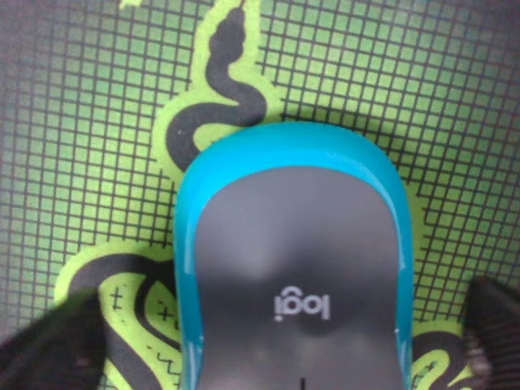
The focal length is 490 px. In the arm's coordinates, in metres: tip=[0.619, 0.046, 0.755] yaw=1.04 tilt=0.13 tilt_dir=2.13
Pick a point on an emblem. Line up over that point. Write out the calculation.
Emblem: at (227, 89)
Going straight down, the gripper lands at: (278, 318)
Error right in the picture ~ -0.010 m
Error up in the picture ~ 0.055 m
Picture right, in the arm's axes = (cos(yaw), sin(yaw)) = (cos(1.04), sin(1.04)) = (0.506, 0.862)
Picture up, in the arm's axes = (-sin(yaw), cos(yaw)) = (-0.862, 0.506)
Move = error right * picture right + error up * picture up = -0.010 * (0.506, 0.862) + 0.055 * (-0.862, 0.506) = (-0.052, 0.019) m
New position = tip + move = (0.619, 0.046) + (-0.052, 0.019) = (0.567, 0.065) m
Length of the move = sqrt((-0.052)**2 + 0.019**2) = 0.055 m
Lined up before the move (within 0.02 m)? 0.055 >= 0.02, so no
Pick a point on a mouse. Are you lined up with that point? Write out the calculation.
Mouse: at (292, 268)
Going straight down, the gripper lands at: (278, 318)
Error right in the picture ~ 0.002 m
Error up in the picture ~ 0.022 m
Picture right, in the arm's axes = (cos(yaw), sin(yaw)) = (cos(1.04), sin(1.04)) = (0.506, 0.862)
Picture up, in the arm's axes = (-sin(yaw), cos(yaw)) = (-0.862, 0.506)
Move = error right * picture right + error up * picture up = 0.002 * (0.506, 0.862) + 0.022 * (-0.862, 0.506) = (-0.018, 0.013) m
New position = tip + move = (0.619, 0.046) + (-0.018, 0.013) = (0.601, 0.059) m
Length of the move = sqrt((-0.018)**2 + 0.013**2) = 0.022 m
Lined up (within 0.02 m)? 0.022 >= 0.02, so no
